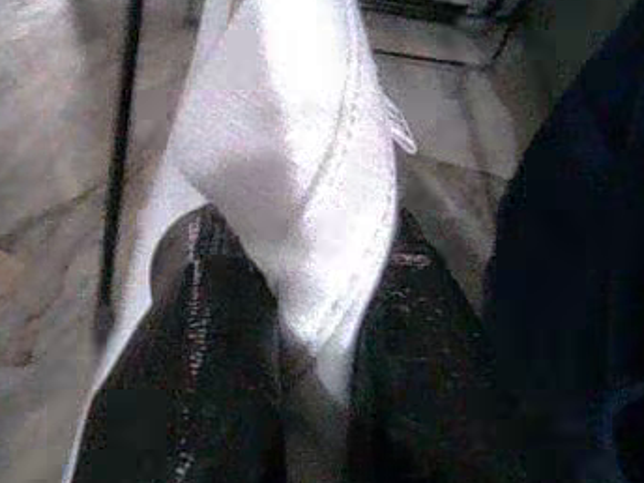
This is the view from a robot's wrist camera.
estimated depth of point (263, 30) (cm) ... 6.7
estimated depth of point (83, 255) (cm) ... 84.6
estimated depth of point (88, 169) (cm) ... 91.4
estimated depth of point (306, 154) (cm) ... 6.7
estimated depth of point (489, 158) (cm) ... 109.7
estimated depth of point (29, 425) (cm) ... 72.7
